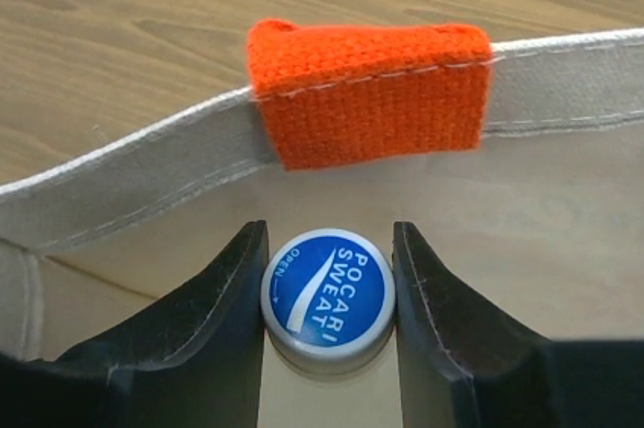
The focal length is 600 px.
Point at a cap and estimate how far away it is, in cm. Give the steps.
Location: (327, 284)
Opposite edges: (328, 229), (328, 372)
Apparent size = 372 - 229 = 143 px
True size: about 2.9 cm
Depth = focal length * true size / apparent size = 600 * 2.9 / 143 = 12.2 cm
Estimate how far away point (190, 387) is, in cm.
7.6
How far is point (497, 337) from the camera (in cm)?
7.8
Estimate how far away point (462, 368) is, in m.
0.062
